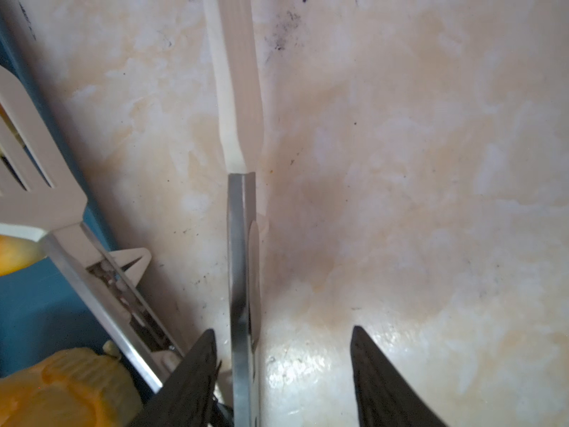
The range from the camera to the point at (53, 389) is 111 mm.
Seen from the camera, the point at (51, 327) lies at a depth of 139 mm.
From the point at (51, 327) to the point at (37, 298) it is 18 mm.
